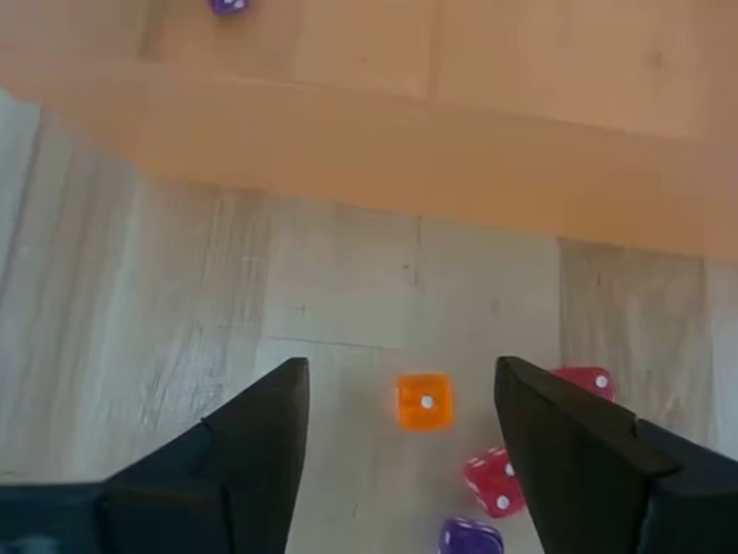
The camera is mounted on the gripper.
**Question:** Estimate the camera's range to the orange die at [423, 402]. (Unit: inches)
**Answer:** 5.0 inches

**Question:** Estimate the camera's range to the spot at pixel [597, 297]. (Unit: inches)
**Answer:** 5.9 inches

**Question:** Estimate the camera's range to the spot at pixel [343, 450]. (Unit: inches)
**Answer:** 5.4 inches

